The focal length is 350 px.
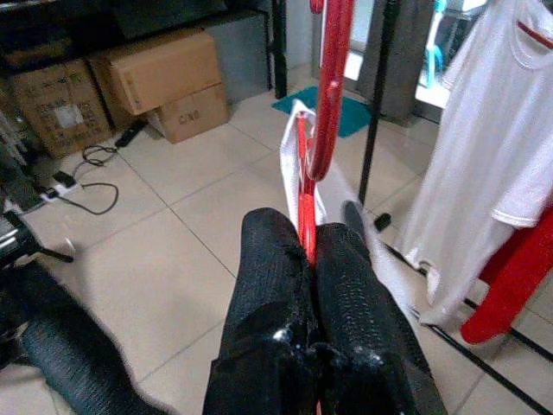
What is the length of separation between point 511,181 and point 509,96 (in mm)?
141

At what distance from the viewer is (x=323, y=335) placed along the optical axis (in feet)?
0.204

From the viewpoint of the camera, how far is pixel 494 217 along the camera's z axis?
55.2 centimetres

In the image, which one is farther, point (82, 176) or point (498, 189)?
point (82, 176)

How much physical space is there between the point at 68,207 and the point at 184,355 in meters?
0.851

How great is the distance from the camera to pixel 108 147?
1691 millimetres

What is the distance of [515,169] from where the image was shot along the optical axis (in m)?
0.541

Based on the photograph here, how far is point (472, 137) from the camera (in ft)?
2.306

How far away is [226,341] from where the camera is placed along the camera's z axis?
0.204ft

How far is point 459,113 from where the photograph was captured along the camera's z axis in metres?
0.715

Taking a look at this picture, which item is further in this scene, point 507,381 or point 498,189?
point 507,381

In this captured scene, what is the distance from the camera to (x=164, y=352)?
3.018ft

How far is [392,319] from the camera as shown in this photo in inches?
2.40

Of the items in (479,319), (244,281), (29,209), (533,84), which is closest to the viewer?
(244,281)

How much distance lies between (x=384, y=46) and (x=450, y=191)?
361 millimetres

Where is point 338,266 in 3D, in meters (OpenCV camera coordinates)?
(0.012, 0.013, 0.069)

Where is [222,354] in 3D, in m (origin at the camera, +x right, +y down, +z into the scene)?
(-0.009, 0.027, 0.062)

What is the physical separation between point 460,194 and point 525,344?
0.441m

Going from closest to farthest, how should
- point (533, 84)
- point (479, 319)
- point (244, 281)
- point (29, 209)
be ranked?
point (244, 281), point (533, 84), point (479, 319), point (29, 209)

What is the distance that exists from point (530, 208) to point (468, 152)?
9.52 inches

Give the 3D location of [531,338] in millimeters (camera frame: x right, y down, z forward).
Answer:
(658, 352, 899)

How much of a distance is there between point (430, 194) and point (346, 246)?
34.45 inches

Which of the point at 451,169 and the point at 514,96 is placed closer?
the point at 514,96
